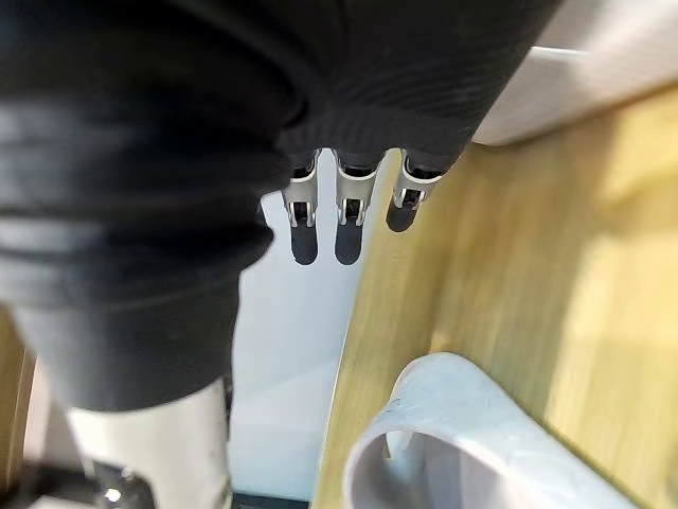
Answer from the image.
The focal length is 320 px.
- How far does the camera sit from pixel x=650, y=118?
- Pixel x=650, y=118 sits about 11.1 centimetres away.
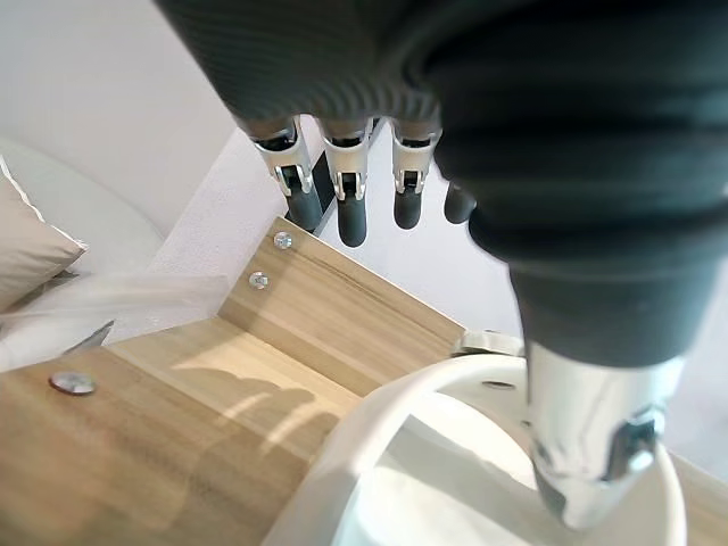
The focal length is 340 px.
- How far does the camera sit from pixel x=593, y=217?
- Pixel x=593, y=217 sits about 4.8 centimetres away.
